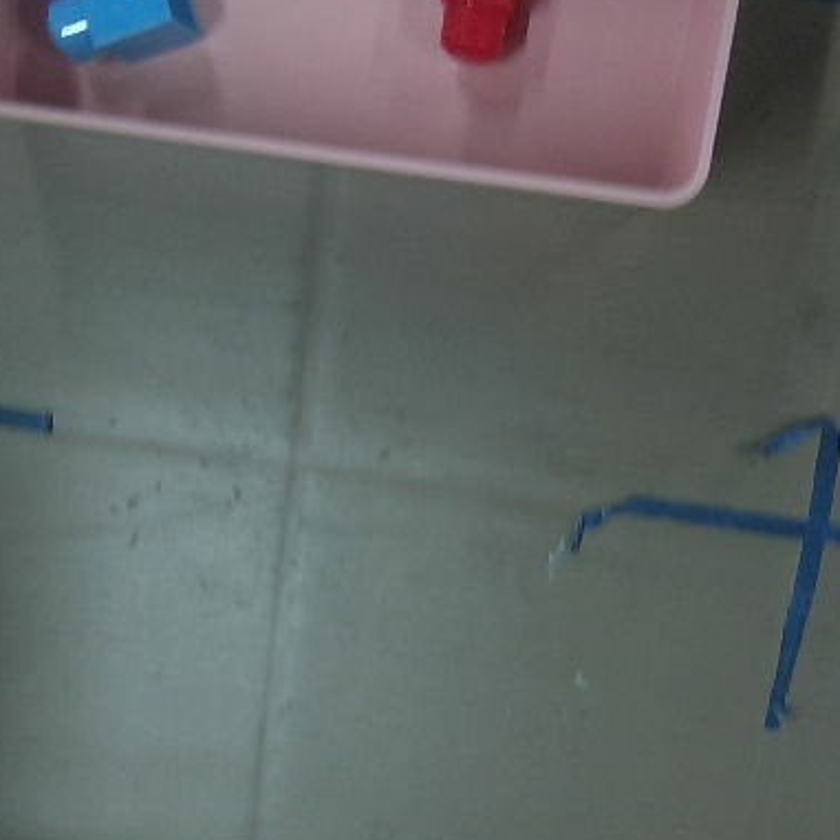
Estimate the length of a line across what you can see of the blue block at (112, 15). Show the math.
Actual size ~ 5.9 cm
Edges: (49, 15), (192, 15)
Apparent size = 192 - 49 = 143 px
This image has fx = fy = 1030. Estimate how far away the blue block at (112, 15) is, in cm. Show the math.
Distance = focal length * actual size / apparent size = 1030 * 5.9 / 143 = 42.5 cm
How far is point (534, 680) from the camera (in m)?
0.507
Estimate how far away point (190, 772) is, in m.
0.532
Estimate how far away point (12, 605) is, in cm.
52.3
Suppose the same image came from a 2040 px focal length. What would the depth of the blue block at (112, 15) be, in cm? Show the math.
Distance = focal length * actual size / apparent size = 2040 * 5.9 / 143 = 84.2 cm
